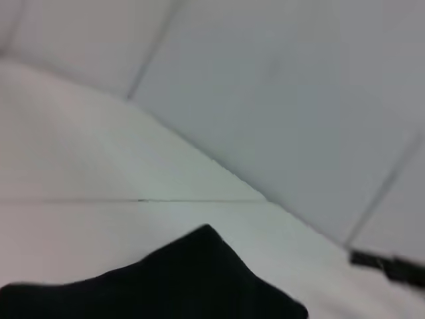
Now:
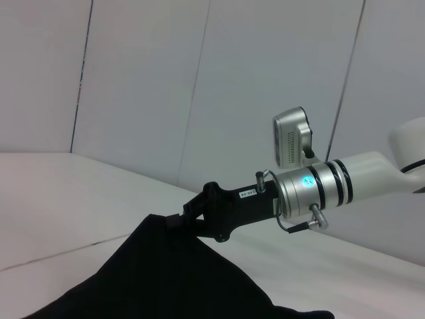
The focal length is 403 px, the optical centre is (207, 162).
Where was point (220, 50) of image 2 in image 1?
[311, 41]
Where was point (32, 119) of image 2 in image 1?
[101, 55]
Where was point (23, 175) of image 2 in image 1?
[82, 108]
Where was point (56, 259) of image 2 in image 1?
[104, 205]
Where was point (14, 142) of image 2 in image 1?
[79, 73]
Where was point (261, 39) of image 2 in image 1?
[359, 43]
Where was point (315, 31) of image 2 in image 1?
[420, 52]
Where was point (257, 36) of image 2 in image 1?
[355, 38]
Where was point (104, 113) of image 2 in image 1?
[171, 71]
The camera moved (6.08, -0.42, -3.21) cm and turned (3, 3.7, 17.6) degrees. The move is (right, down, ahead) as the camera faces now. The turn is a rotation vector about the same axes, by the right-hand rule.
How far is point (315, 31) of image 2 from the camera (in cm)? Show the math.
In image 1: (420, 52)
Lens distortion: small
Without the rotation = (420, 52) rotated by (-3, -3.7, -17.6) degrees = (347, 24)
Shift in x = 347 - 315 = 32 px
Pixels from centre = 347 - 207 = 140 px
Depth = (focal length × move right - pixels from centre × move ahead) / shift = (403 × 6.08 - 140 × (-3.21)) / 32 = (2450.24 - (-449.4)) / 32 = 2899.64 / 32 = 90.6 cm
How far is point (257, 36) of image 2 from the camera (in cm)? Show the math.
In image 1: (355, 38)
Lens distortion: small
Without the rotation = (355, 38) rotated by (-3, -3.7, -17.6) degrees = (285, 29)
Shift in x = 285 - 257 = 28 px
Pixels from centre = 285 - 207 = 78 px
Depth = (focal length × move right - pixels from centre × move ahead) / shift = (403 × 6.08 - 78 × (-3.21)) / 28 = (2450.24 - (-250.38)) / 28 = 2700.62 / 28 = 96.5 cm
